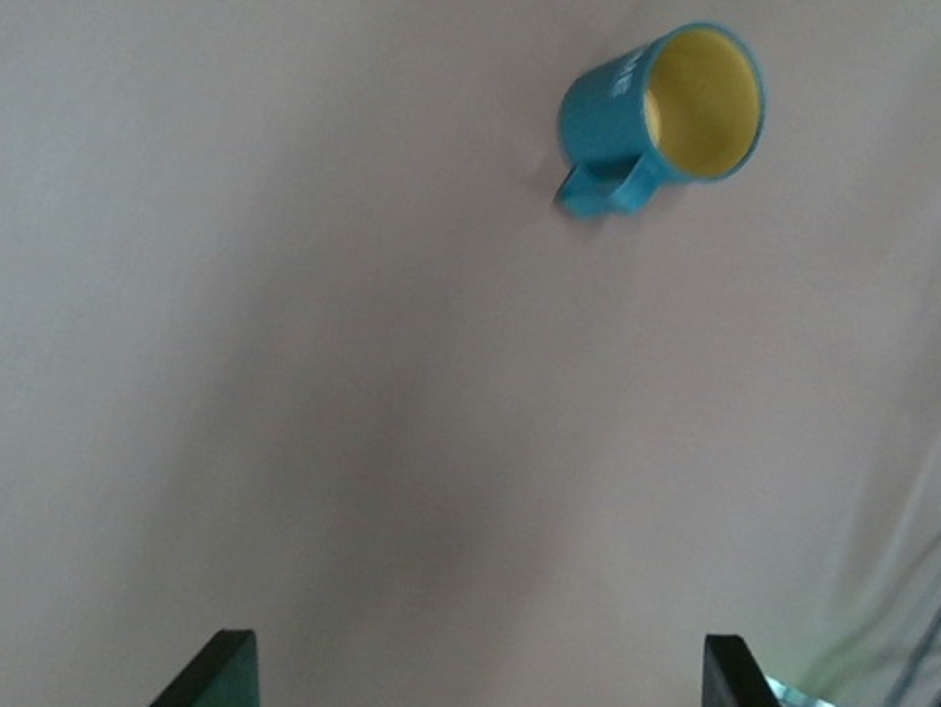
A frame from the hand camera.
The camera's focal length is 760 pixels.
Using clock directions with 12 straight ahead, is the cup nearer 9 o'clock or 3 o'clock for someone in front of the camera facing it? 9 o'clock
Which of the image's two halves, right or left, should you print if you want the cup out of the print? Left
